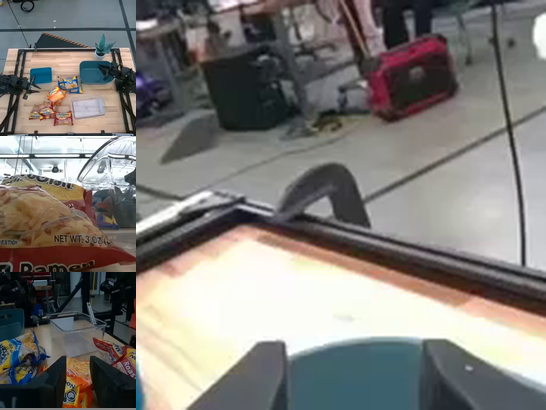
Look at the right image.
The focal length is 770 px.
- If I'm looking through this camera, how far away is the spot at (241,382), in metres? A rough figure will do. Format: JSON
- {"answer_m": 0.09}
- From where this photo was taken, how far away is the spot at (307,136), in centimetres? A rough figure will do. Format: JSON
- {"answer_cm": 438}
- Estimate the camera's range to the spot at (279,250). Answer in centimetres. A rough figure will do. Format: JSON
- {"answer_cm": 72}
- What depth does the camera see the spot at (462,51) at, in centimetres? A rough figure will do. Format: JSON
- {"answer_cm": 481}
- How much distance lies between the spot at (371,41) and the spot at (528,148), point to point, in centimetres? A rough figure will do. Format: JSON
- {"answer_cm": 150}
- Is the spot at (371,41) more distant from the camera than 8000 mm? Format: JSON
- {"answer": false}
